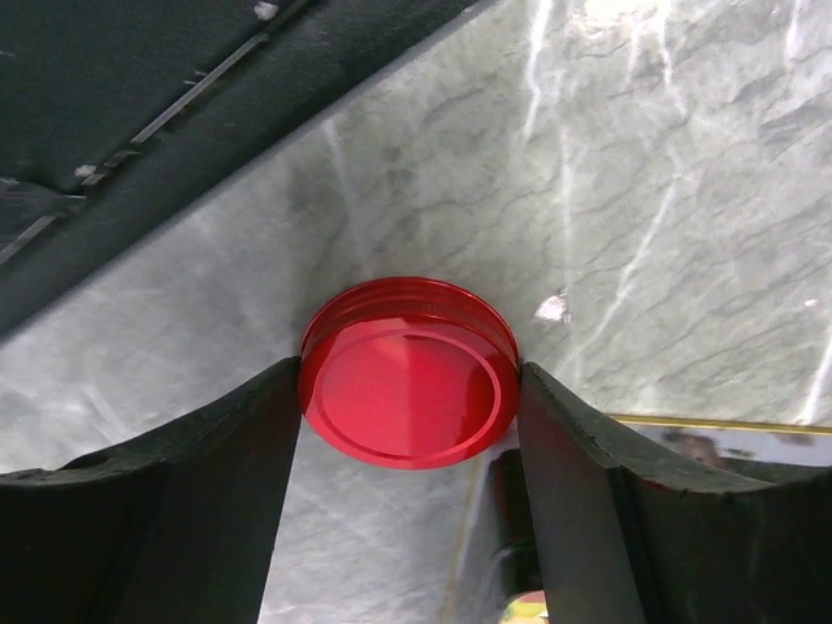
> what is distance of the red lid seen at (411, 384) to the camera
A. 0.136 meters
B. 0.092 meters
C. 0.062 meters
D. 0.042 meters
A.
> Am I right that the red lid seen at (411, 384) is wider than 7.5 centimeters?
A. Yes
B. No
B.
